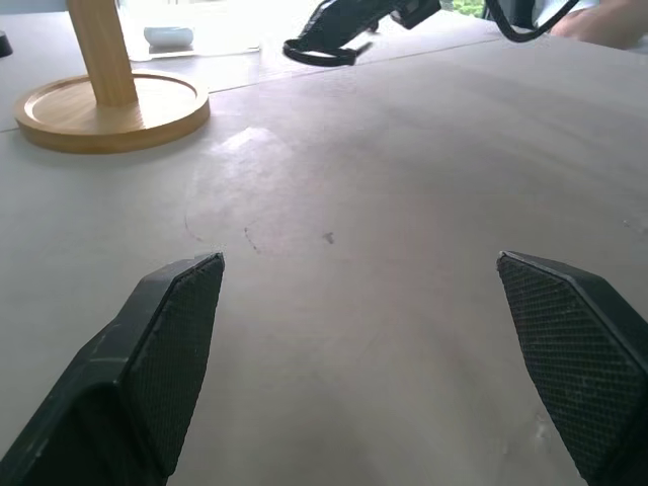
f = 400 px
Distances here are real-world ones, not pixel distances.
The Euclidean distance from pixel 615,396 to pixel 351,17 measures 0.296 m.
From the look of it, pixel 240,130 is 0.284 m from the camera.
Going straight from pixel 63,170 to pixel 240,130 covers 0.114 m.
